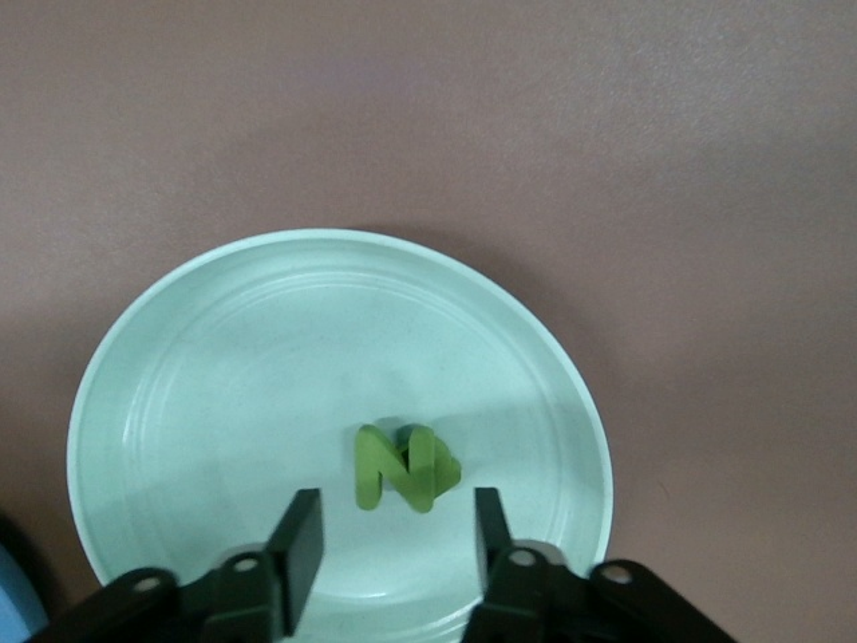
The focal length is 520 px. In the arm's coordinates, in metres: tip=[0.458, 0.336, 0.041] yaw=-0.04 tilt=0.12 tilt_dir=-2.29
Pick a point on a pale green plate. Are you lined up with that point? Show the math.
Pale green plate: pixel (228, 394)
Going straight down, the gripper lands at: (405, 475)
Error right in the picture ≈ -0.071 m
Error up in the picture ≈ 0.024 m
Picture right, in the arm's axes = (cos(yaw), sin(yaw)) = (cos(-0.04), sin(-0.04)) = (0.999, -0.040)
Picture up, in the arm's axes = (-sin(yaw), cos(yaw)) = (0.040, 0.999)
Move = error right · picture right + error up · picture up = -0.071 · (0.999, -0.040) + 0.024 · (0.040, 0.999) = (-0.070, 0.027) m
Goal = tip + move = (0.458, 0.336) + (-0.070, 0.027) = (0.388, 0.363) m
Length of the move = √((-0.070)² + 0.027²) = 0.075 m
Lined up (within 0.02 m)? 0.075 ≥ 0.02, so no
